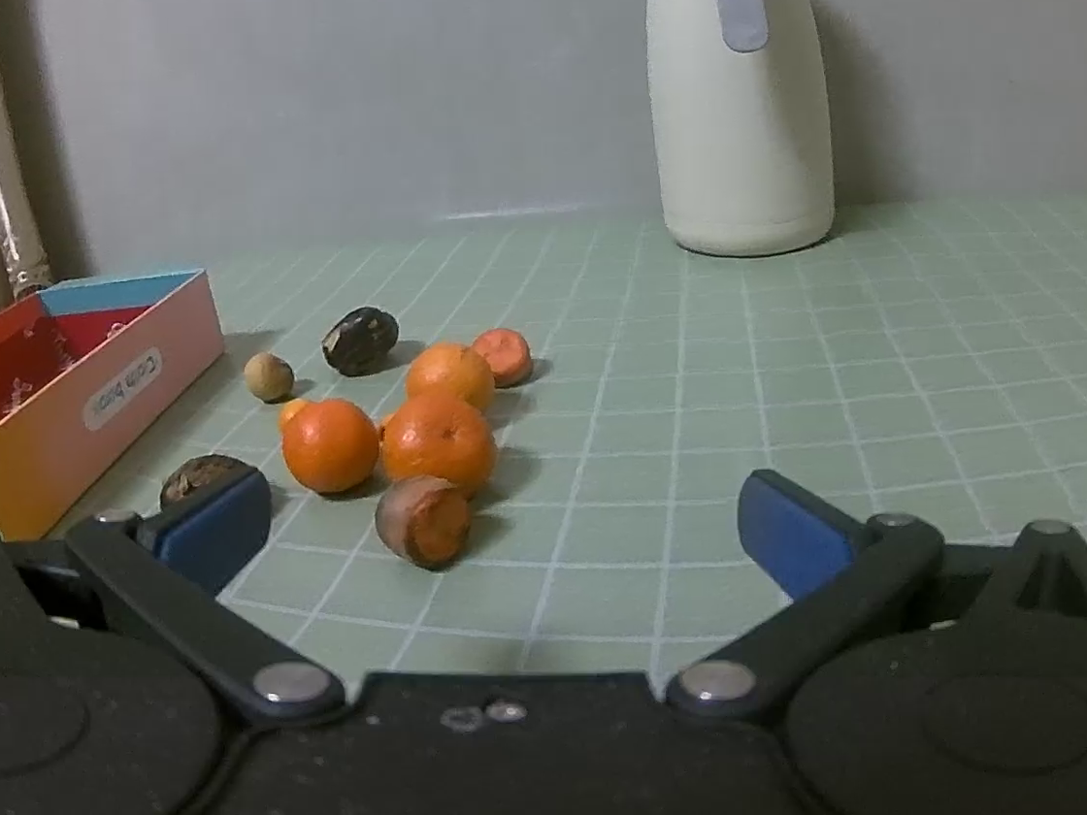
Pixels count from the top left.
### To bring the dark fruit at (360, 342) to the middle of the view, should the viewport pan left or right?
Left.

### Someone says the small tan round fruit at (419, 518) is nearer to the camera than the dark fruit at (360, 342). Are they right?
Yes.

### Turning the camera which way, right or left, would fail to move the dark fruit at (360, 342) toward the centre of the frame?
Right.

